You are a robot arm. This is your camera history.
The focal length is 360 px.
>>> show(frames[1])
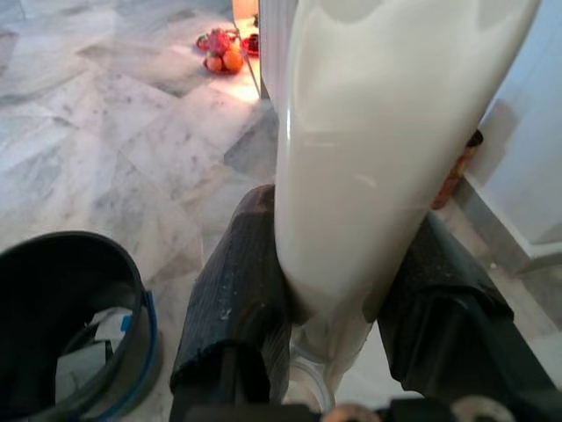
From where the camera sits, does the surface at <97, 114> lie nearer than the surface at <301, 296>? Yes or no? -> No
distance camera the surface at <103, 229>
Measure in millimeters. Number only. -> 923
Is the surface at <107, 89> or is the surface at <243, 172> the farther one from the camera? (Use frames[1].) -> surface at <107, 89>
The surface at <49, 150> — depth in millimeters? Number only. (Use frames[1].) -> 1099
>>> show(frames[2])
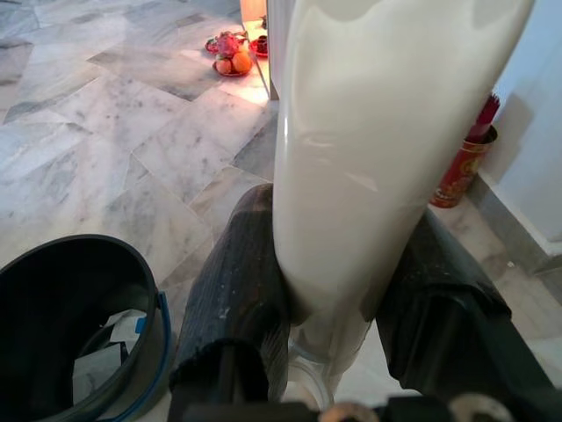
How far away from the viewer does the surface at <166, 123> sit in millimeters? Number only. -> 1220
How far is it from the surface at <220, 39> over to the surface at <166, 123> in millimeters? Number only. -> 411
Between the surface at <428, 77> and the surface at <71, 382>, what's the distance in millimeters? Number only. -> 858
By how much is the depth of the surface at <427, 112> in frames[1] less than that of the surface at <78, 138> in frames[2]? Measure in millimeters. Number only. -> 1095
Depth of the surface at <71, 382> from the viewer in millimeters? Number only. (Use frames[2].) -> 699
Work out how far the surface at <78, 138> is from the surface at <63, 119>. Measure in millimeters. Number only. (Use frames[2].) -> 133
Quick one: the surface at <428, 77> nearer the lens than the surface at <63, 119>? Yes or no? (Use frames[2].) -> Yes
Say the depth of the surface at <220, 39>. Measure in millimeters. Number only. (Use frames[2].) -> 1353
